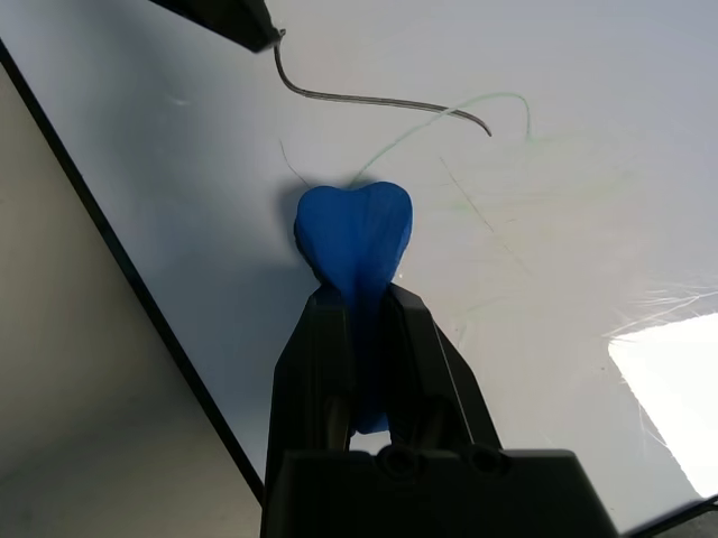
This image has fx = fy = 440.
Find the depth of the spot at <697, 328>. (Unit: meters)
I'd say 0.16 meters.

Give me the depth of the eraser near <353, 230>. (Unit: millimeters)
I'd say 138 millimeters.

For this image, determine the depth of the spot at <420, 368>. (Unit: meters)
Roughly 0.09 meters.

